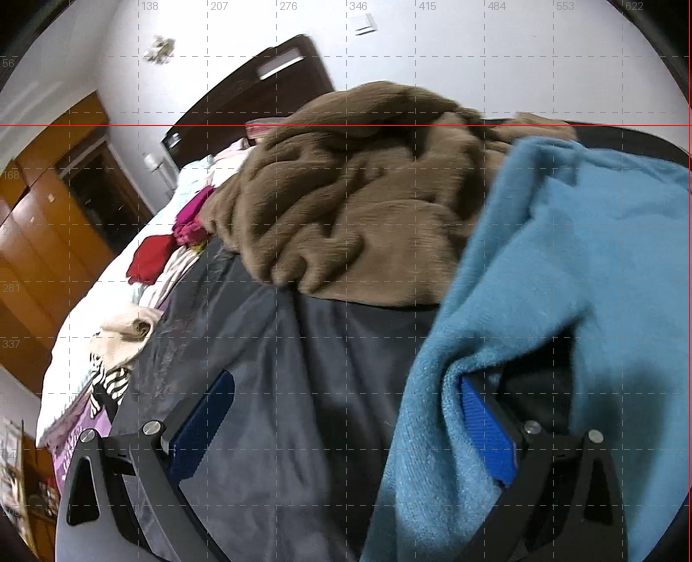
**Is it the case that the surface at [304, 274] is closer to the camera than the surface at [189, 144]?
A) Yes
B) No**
A

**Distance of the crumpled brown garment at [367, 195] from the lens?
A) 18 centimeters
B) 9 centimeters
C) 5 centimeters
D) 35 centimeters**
A

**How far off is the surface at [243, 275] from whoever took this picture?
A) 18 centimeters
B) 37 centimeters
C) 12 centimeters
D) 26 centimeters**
D

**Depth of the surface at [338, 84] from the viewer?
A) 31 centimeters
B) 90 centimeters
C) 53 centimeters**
B

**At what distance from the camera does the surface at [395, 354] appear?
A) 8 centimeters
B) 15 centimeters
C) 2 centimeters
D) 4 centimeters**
B

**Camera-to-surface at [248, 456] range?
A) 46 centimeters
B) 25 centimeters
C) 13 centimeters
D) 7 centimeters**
C

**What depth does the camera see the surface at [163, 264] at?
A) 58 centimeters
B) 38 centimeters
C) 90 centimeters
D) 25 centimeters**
C

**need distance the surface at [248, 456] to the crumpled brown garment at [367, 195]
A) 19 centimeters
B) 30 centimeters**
A

